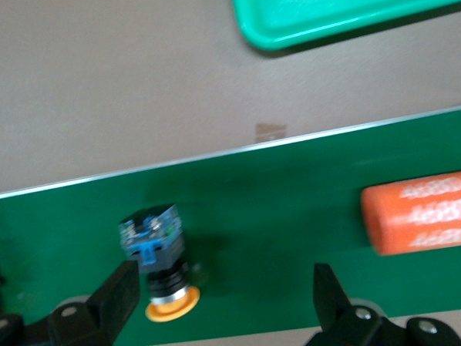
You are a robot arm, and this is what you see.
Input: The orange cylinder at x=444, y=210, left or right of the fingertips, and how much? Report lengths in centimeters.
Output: right 13.3 cm
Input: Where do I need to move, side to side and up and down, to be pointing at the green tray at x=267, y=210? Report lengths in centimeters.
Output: right 2.6 cm and up 1.7 cm
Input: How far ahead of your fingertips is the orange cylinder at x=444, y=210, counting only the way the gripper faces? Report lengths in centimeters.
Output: 2.3 cm
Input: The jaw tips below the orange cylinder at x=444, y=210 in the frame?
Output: yes
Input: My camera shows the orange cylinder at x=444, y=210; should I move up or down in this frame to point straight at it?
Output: up
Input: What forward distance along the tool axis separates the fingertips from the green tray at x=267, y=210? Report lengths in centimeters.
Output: 6.0 cm
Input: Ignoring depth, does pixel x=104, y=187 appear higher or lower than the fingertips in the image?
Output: higher
